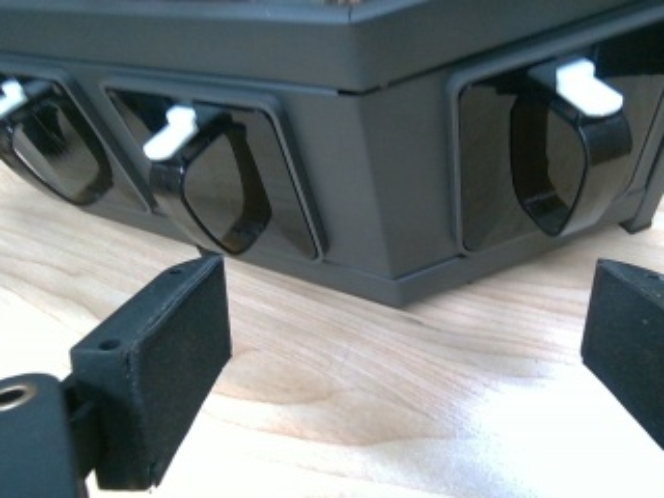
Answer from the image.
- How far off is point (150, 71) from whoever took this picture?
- Point (150, 71) sits about 16.8 cm away.
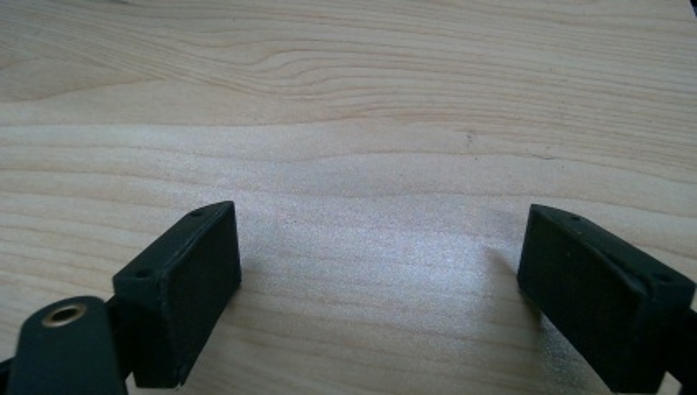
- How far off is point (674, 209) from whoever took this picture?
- Point (674, 209) sits about 11.2 cm away.
